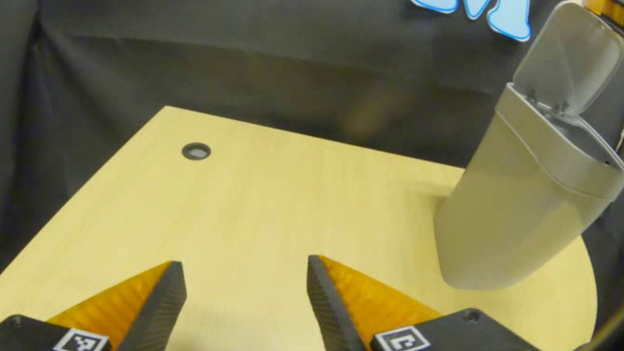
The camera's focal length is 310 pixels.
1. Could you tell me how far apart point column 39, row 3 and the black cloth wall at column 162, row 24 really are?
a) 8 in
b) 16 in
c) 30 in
b
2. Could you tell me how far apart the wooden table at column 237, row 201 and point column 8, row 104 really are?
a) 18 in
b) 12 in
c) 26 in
c
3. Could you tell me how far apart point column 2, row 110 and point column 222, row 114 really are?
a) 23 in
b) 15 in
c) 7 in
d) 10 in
a
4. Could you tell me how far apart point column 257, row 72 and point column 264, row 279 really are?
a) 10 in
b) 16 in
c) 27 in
b
